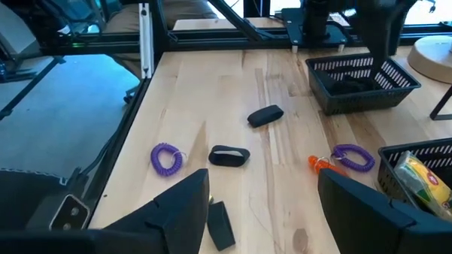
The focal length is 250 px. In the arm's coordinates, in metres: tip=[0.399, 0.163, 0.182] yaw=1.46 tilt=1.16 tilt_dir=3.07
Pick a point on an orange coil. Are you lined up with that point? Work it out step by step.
Orange coil: at (321, 161)
Where the gripper would land if lowered straight down: below the image
Offset right in the image: about 0.079 m
Offset up in the image: about 0.150 m
Image right, in the arm's axes = (cos(yaw), sin(yaw)) = (cos(1.46), sin(1.46)) = (0.111, 0.994)
Image up, in the arm's axes = (-sin(yaw), cos(yaw)) = (-0.994, 0.111)
Move = offset right * image right + offset up * image up = 0.079 * (0.111, 0.994) + 0.150 * (-0.994, 0.111) = (-0.140, 0.095) m
New position = tip + move = (0.399, 0.163) + (-0.140, 0.095) = (0.259, 0.258) m
Length of the move = sqrt((-0.140)^2 + 0.095^2) = 0.169 m
Lined up (within 0.02 m)? 0.169 >= 0.02, so no
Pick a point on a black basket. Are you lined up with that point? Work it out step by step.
Black basket: at (395, 80)
Where the gripper would land if lowered straight down: below the image
Offset right in the image: about 0.237 m
Offset up in the image: about 0.305 m
Image right, in the arm's axes = (cos(yaw), sin(yaw)) = (cos(1.46), sin(1.46)) = (0.111, 0.994)
Image up, in the arm's axes = (-sin(yaw), cos(yaw)) = (-0.994, 0.111)
Move = offset right * image right + offset up * image up = 0.237 * (0.111, 0.994) + 0.305 * (-0.994, 0.111) = (-0.277, 0.269) m
New position = tip + move = (0.399, 0.163) + (-0.277, 0.269) = (0.122, 0.432) m
Length of the move = sqrt((-0.277)^2 + 0.269^2) = 0.386 m
Lined up (within 0.02 m)? 0.386 >= 0.02, so no
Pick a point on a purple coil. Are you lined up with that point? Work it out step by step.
Purple coil: at (166, 172)
Where the gripper would land if lowered straight down: below the image
Offset right in the image: about -0.133 m
Offset up in the image: about 0.136 m
Image right, in the arm's axes = (cos(yaw), sin(yaw)) = (cos(1.46), sin(1.46)) = (0.111, 0.994)
Image up, in the arm's axes = (-sin(yaw), cos(yaw)) = (-0.994, 0.111)
Move = offset right * image right + offset up * image up = -0.133 * (0.111, 0.994) + 0.136 * (-0.994, 0.111) = (-0.150, -0.117) m
New position = tip + move = (0.399, 0.163) + (-0.150, -0.117) = (0.249, 0.046) m
Length of the move = sqrt((-0.150)^2 + (-0.117)^2) = 0.190 m
Lined up (within 0.02 m)? 0.190 >= 0.02, so no
